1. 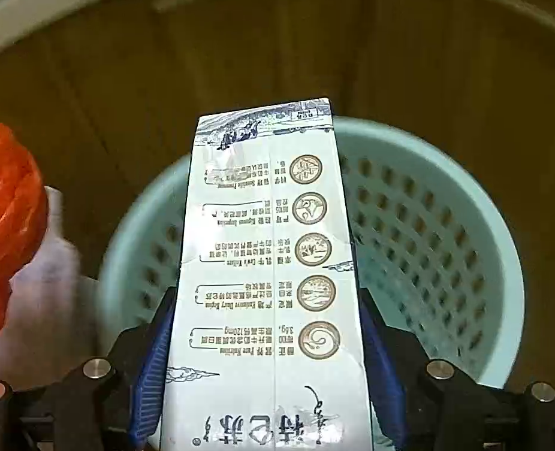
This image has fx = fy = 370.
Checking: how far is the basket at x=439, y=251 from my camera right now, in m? 0.277 m
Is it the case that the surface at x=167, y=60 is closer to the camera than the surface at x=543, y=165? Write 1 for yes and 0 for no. 0
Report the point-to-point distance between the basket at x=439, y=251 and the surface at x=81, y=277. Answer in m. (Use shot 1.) 0.271 m
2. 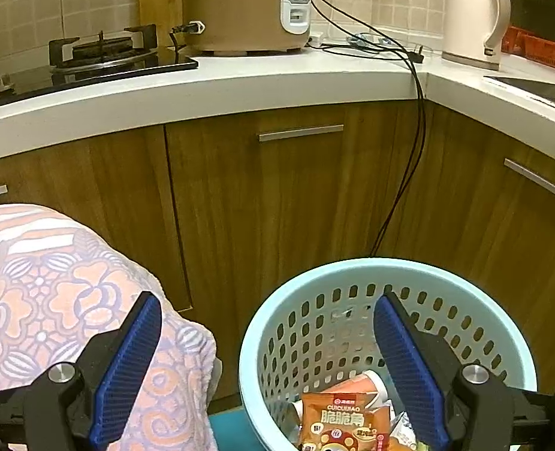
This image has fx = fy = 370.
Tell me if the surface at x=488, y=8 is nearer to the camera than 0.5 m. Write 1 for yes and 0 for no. 0
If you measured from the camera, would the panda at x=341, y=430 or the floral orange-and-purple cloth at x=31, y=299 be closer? the floral orange-and-purple cloth
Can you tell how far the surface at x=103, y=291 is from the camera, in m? 0.274 m
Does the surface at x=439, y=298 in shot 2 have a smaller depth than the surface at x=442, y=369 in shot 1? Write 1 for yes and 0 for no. 0
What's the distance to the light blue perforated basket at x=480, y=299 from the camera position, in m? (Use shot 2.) 0.337 m
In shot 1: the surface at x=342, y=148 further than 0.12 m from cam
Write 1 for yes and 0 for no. 1
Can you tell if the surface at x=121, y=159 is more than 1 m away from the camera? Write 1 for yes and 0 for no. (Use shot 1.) 0
